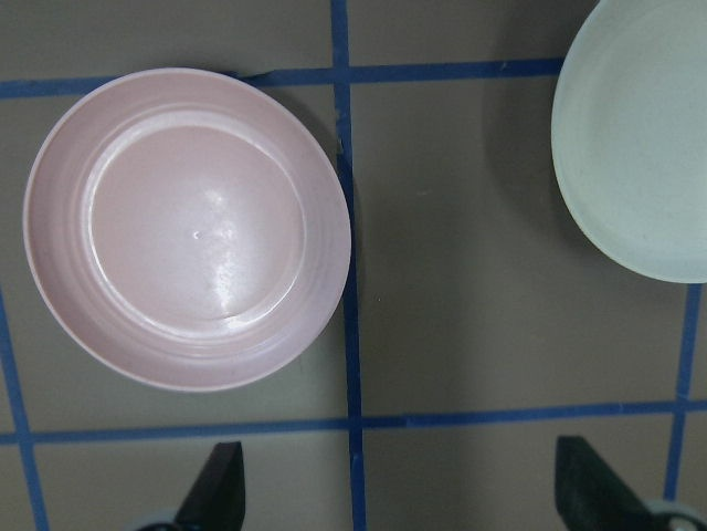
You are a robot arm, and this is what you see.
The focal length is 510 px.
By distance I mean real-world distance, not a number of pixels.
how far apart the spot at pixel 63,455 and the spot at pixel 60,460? roughly 6 mm
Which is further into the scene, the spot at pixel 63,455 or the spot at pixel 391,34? the spot at pixel 63,455
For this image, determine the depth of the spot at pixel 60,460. roughly 384 mm
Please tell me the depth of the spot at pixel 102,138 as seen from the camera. roughly 327 mm
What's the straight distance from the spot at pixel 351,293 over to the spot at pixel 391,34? roughly 169 mm
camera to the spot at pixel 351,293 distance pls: roughly 358 mm
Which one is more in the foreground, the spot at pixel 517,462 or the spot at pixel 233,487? the spot at pixel 233,487
